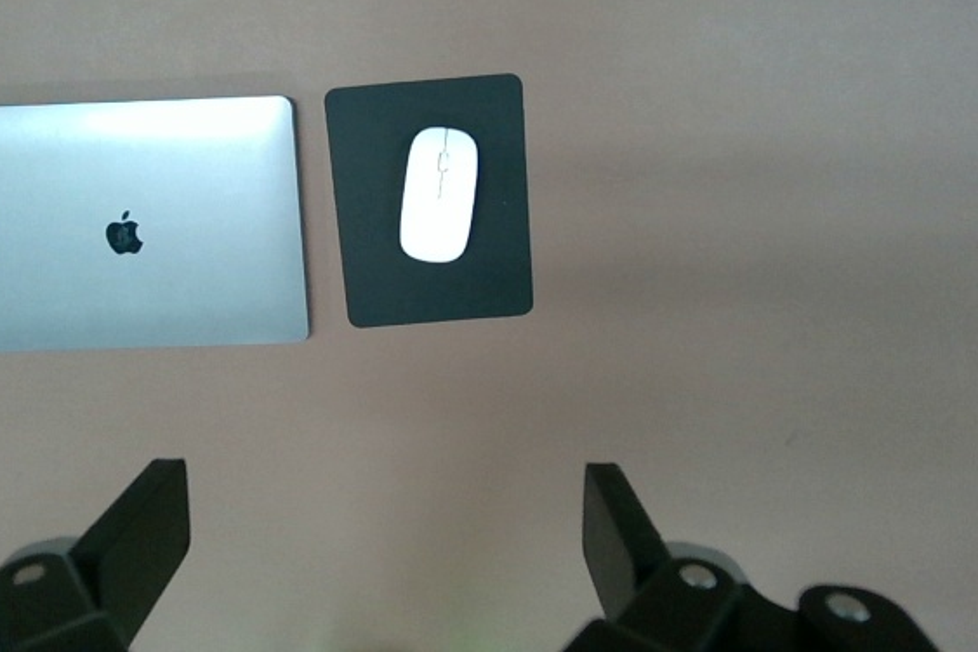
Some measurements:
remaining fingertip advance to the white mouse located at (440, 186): 39.2 centimeters
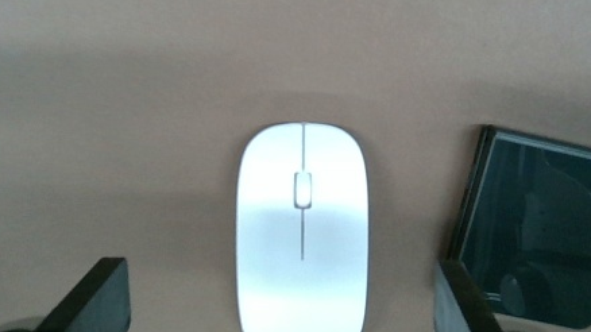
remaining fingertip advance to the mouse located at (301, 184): 5.6 centimeters
